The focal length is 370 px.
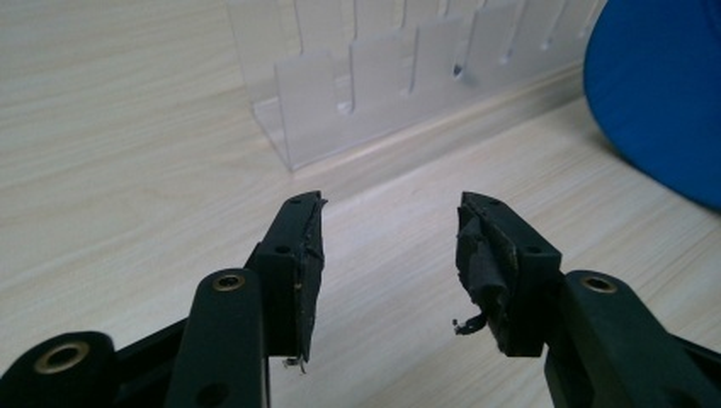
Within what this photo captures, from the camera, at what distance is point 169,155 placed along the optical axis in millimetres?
216

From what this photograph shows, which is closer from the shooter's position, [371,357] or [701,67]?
[371,357]

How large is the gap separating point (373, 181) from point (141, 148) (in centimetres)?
13.9

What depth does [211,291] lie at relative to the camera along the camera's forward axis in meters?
0.067

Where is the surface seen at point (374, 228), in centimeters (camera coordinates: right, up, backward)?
(0.7, -1.2, -19.0)

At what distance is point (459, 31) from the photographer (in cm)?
19.8

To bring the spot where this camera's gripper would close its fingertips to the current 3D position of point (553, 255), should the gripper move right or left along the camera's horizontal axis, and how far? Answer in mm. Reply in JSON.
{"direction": "right", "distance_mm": 28}

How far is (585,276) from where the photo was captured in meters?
0.070

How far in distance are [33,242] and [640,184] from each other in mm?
326

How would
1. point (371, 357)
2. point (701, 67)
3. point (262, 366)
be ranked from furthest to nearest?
1. point (701, 67)
2. point (371, 357)
3. point (262, 366)

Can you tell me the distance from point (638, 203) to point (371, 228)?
0.497 ft

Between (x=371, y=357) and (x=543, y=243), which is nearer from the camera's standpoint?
(x=543, y=243)

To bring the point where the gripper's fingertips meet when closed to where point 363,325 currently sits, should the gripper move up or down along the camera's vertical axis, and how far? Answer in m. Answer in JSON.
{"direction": "down", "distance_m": 0.045}

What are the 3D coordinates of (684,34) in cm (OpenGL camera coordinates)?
(15.5, 8.1, -17.5)

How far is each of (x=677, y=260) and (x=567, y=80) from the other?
154 mm

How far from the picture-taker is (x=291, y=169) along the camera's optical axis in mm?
210

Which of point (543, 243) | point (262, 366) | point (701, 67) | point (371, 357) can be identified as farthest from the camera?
point (701, 67)

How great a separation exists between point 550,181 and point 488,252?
15.4 centimetres

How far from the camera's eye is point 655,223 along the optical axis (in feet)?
0.647

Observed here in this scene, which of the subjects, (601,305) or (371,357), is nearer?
(601,305)

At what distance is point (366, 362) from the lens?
149 mm

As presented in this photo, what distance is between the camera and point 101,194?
0.197 m

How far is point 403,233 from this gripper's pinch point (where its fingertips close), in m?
0.076

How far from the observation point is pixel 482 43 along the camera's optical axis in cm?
21.4

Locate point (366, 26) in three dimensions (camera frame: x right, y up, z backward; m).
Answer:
(0.004, 0.117, -0.241)

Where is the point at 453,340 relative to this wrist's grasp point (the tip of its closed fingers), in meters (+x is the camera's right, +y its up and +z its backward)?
(0.029, -0.050, -0.042)

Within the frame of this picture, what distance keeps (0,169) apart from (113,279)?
0.362ft
